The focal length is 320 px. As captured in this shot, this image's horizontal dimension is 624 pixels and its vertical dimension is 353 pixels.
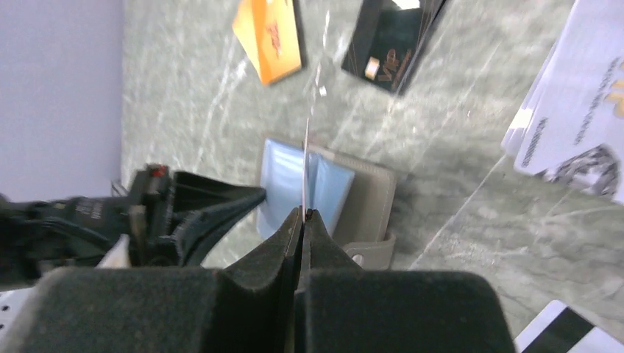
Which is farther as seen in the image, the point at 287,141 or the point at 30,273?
the point at 287,141

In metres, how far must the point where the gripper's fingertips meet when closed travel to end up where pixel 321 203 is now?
0.101

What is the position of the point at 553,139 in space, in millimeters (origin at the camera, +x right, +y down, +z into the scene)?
(115, -17, 155)

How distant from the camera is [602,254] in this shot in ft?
0.492

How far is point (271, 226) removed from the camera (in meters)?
0.302

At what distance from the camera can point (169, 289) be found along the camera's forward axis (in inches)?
1.25

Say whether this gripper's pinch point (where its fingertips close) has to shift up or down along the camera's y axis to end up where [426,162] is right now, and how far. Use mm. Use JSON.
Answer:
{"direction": "up", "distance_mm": 27}

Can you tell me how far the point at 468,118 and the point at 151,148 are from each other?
499 mm

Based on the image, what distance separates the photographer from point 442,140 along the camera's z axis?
0.198 m

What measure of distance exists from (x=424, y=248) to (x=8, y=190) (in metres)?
0.710

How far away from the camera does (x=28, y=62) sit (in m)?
0.525

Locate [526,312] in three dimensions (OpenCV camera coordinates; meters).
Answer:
(0.114, 0.075, 0.173)

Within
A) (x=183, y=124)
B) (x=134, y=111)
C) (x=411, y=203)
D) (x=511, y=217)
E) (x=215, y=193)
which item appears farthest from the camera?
(x=134, y=111)

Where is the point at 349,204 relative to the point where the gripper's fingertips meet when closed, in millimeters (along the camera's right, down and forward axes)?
(30, 3, 93)

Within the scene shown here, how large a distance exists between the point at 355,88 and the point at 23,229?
23.3cm

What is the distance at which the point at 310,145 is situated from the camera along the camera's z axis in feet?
0.897

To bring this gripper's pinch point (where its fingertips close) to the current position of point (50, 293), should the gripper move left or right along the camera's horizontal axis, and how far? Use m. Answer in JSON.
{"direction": "left", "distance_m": 0.021}

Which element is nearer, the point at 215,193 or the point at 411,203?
the point at 411,203

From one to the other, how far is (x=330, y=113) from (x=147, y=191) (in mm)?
148

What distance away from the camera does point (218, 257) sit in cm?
40.0

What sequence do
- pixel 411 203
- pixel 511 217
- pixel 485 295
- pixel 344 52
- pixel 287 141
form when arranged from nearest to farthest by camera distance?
pixel 485 295 → pixel 511 217 → pixel 411 203 → pixel 344 52 → pixel 287 141

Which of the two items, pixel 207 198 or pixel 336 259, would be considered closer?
pixel 336 259

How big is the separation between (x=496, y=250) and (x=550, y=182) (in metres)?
0.047

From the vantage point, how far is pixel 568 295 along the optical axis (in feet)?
0.525

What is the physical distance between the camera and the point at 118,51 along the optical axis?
0.606 m

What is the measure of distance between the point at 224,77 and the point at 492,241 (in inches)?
12.28

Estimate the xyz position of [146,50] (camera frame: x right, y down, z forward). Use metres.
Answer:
(-0.278, -0.202, 0.513)
